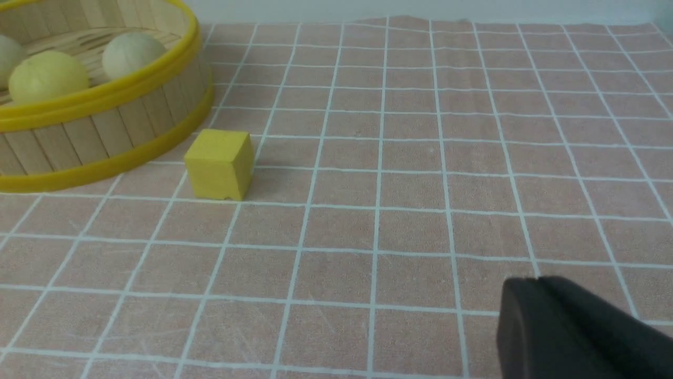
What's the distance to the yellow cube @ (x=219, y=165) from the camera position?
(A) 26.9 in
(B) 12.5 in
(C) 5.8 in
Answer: (B) 12.5 in
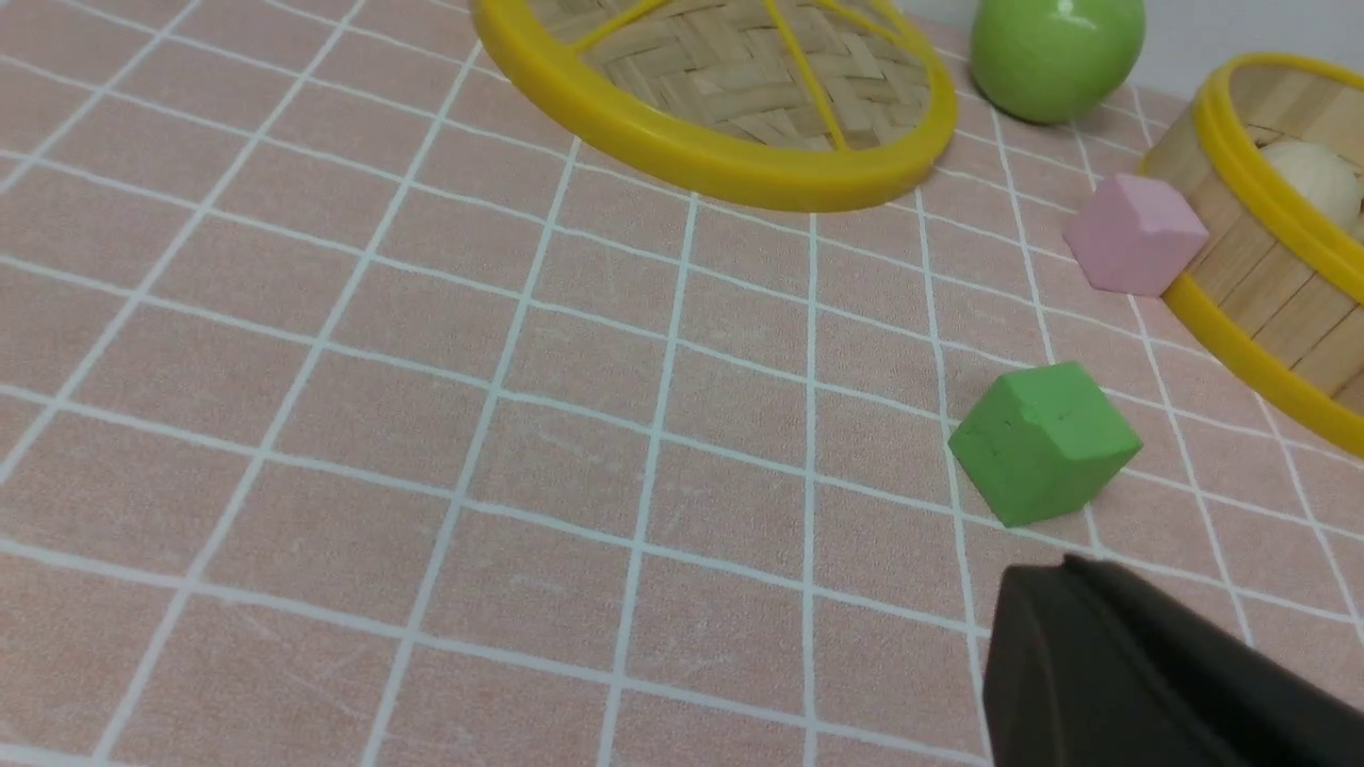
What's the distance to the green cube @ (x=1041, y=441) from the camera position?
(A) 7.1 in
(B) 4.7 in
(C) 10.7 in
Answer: (C) 10.7 in
